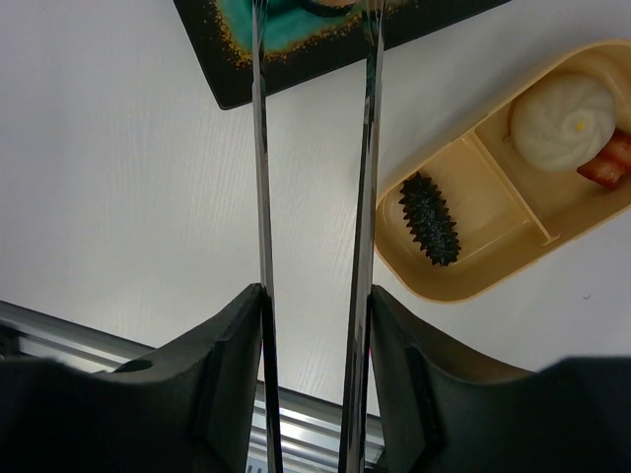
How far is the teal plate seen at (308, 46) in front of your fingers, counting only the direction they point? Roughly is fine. The teal plate seen at (308, 46): 17 cm.
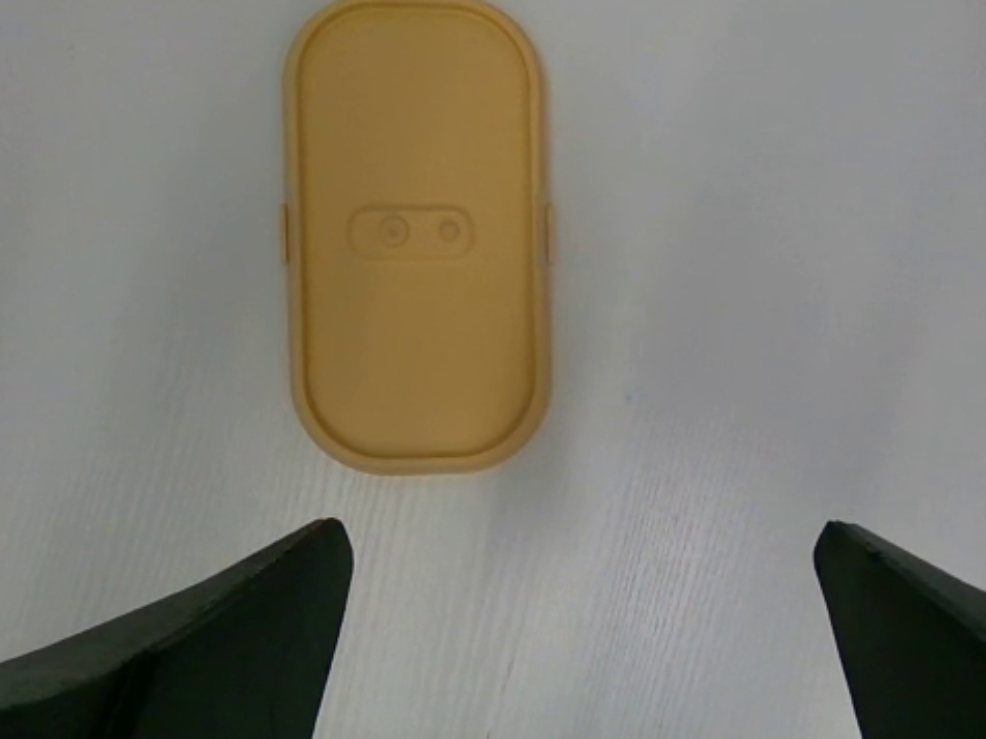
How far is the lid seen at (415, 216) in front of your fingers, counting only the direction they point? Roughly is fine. The lid seen at (415, 216): 19 cm.
